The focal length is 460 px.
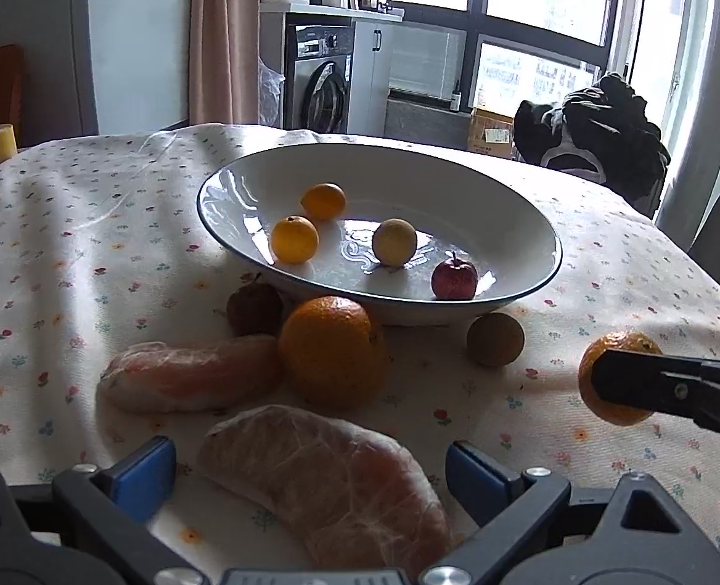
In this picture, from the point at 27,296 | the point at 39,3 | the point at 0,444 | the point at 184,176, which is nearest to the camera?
the point at 0,444

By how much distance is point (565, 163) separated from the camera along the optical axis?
3.565 feet

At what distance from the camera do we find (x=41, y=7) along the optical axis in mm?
669

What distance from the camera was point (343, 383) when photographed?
158 mm

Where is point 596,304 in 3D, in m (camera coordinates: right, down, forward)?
(0.152, 0.004, 0.266)

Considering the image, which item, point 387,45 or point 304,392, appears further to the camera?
point 387,45

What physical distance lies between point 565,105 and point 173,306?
1.198 meters

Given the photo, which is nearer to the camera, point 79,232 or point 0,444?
point 0,444

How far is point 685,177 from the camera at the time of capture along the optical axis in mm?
1003

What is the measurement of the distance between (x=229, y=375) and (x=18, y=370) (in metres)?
0.105

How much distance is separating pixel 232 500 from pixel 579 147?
1196 millimetres

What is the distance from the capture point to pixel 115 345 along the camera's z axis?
7.26 inches

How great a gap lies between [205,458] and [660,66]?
2.046 m

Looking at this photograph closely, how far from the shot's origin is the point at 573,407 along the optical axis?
0.190 metres

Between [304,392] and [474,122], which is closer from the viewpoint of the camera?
[304,392]

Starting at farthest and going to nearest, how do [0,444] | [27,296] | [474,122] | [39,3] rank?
[474,122] > [39,3] > [27,296] > [0,444]

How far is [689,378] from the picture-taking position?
11.4 cm

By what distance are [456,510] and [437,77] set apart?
281.4 cm

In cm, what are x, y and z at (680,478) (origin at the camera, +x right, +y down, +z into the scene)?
(15.0, 7.9, 16.0)

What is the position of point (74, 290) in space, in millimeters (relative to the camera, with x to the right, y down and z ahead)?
(-144, -4, 202)

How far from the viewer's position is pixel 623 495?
78mm

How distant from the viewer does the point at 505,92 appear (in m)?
2.466

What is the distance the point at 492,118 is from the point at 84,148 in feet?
7.183
